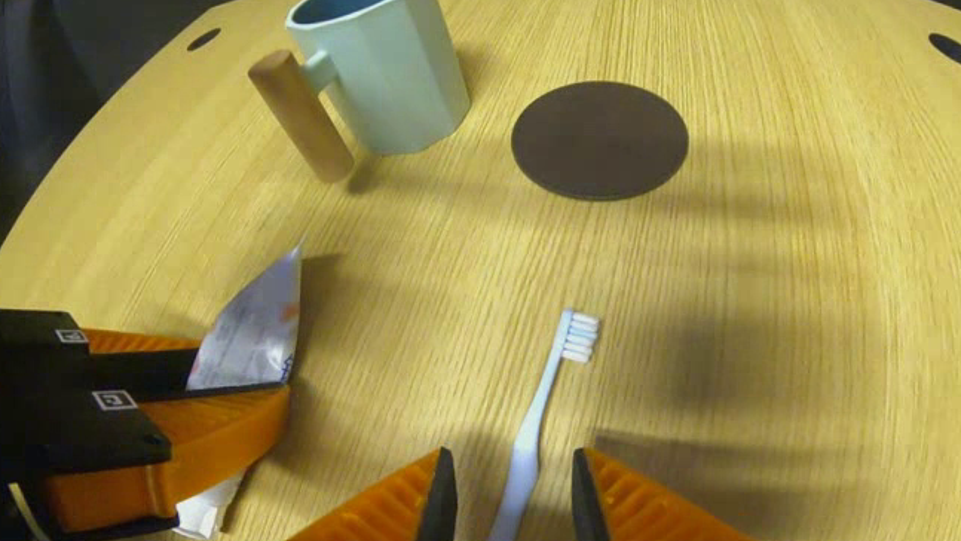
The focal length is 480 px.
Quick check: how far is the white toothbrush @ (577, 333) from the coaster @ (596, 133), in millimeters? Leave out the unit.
119
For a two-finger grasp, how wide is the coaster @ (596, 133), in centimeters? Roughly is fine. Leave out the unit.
9
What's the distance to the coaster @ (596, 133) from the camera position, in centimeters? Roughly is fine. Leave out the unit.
23
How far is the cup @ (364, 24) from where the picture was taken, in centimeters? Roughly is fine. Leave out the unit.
17
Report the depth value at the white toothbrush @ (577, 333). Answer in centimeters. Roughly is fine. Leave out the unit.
18
